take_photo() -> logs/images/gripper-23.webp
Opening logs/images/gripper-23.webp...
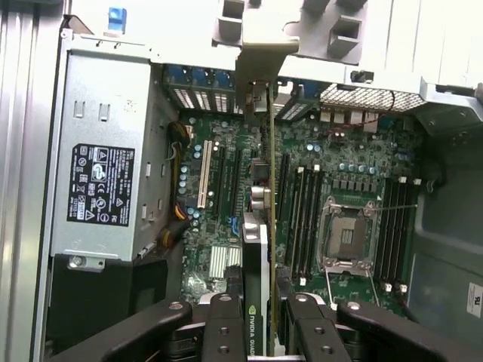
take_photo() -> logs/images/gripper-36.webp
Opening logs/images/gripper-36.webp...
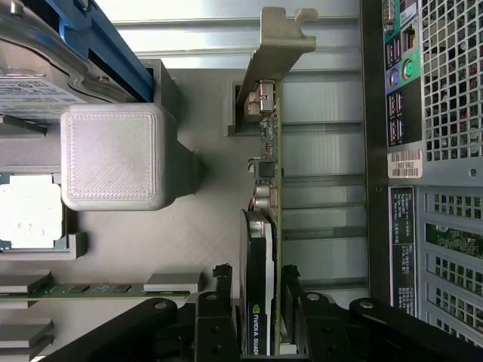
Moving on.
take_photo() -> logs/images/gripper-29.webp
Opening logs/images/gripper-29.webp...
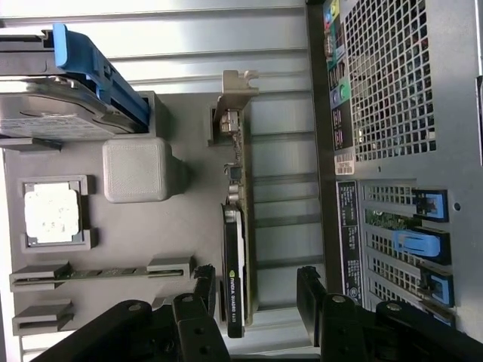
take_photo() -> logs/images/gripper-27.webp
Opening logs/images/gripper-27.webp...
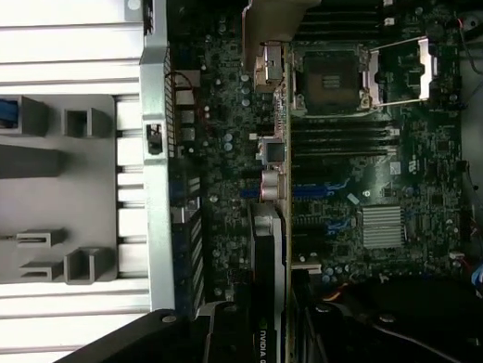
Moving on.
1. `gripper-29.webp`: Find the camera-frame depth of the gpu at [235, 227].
7.8 in.
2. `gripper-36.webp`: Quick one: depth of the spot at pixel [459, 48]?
5.6 in.
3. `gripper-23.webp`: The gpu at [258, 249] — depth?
5.2 in.
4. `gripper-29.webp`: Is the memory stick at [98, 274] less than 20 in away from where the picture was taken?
Yes.
